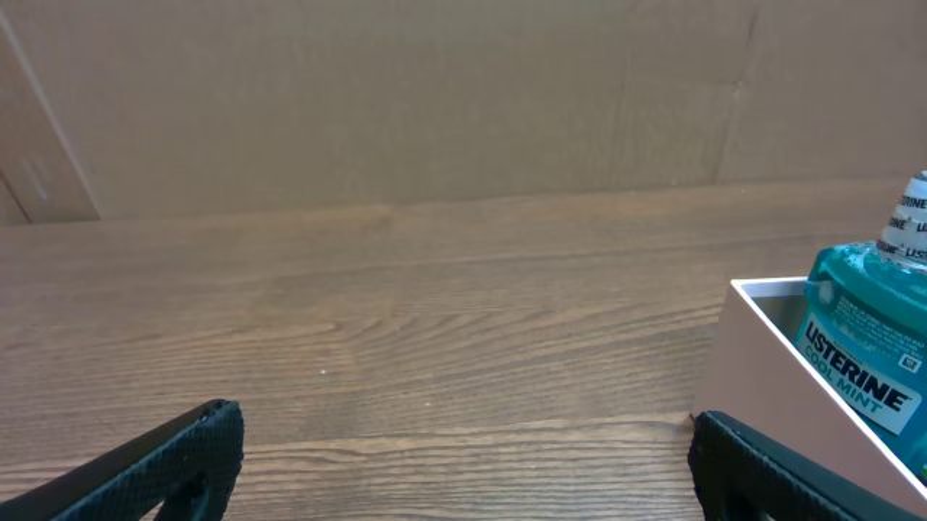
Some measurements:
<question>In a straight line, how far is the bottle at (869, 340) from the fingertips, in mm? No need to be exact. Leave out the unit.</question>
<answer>197</answer>
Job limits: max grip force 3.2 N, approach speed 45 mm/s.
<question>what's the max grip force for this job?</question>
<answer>3.2 N</answer>
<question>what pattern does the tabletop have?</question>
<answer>wood grain</answer>
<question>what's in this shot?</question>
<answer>A wooden surface with a teal Listerine bottle in an open box at the right, cardboard behind it, and two dark gripper fingers at the bottom.</answer>
